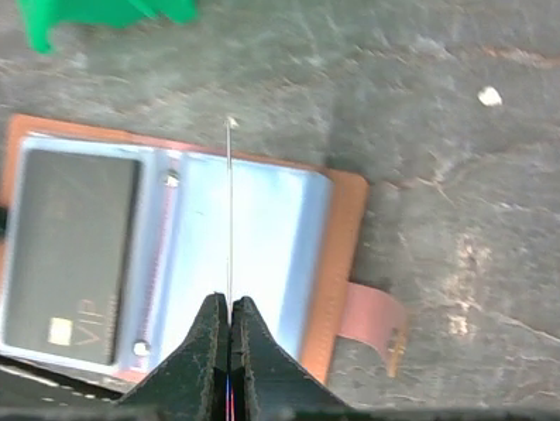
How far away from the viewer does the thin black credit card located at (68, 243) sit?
23.3 cm, roughly.

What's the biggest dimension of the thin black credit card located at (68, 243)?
Around 8.6 cm long.

